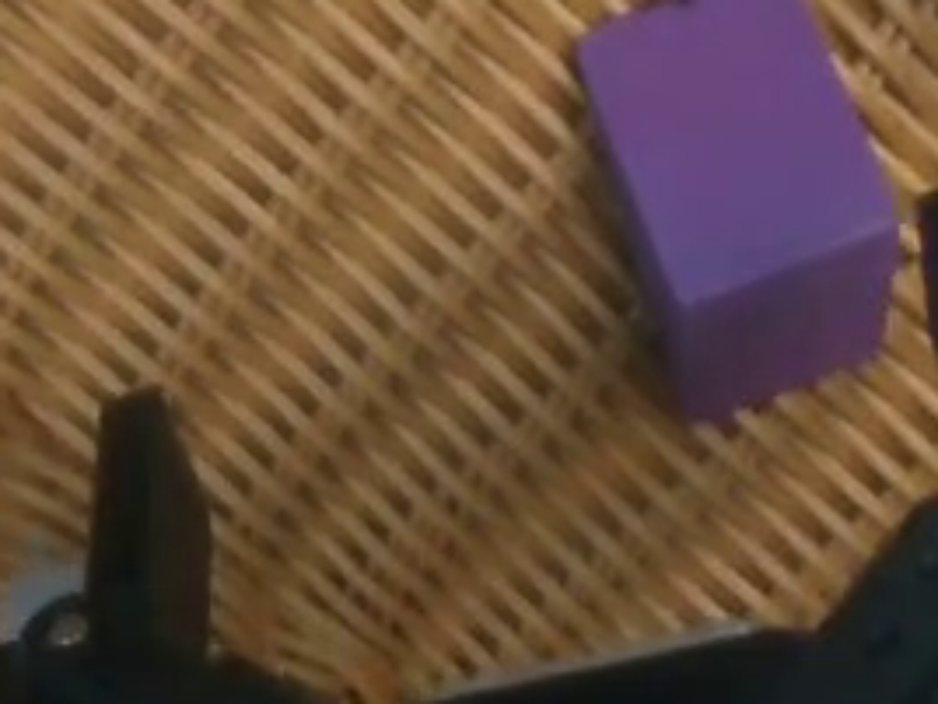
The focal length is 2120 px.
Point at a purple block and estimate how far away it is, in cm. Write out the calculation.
Position in the image: (754, 180)
Edge pixels: (635, 223), (869, 150)
Span in pixels = √((869 - 635)² + (223 - 150)²) = 245 px
Actual span ≈ 2.9 cm
Depth = focal length · actual span / span in pixels = 2120 · 2.9 / 245 = 25.1 cm
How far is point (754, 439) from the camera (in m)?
0.308
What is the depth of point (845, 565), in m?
0.316
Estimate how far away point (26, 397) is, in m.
0.306
